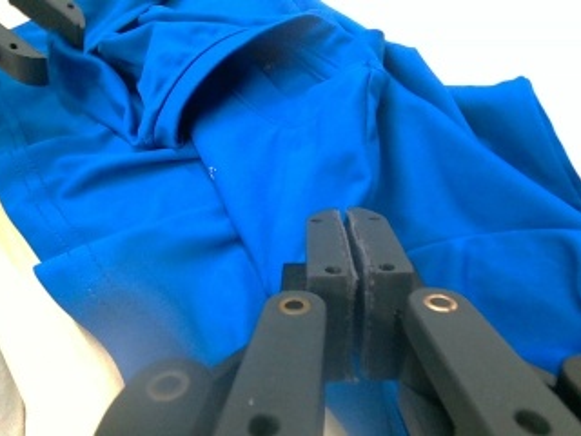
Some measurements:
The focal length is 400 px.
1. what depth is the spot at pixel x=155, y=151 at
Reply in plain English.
0.194m from the camera.
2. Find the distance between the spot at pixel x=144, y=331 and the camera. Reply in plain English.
Somewhere near 0.142m.
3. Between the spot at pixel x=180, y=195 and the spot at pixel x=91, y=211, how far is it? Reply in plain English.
Roughly 0.042m in a straight line.
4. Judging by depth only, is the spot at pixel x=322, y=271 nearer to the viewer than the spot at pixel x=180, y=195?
yep
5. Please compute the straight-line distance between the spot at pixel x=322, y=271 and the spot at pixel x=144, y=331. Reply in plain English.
I get 0.092m.
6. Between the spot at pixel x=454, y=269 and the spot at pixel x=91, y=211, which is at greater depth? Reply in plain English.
The spot at pixel x=91, y=211 is deeper.
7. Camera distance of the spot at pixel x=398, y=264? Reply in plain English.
Roughly 0.077m.
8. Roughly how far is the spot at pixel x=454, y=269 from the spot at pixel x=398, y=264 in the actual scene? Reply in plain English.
Looks like 0.047m.
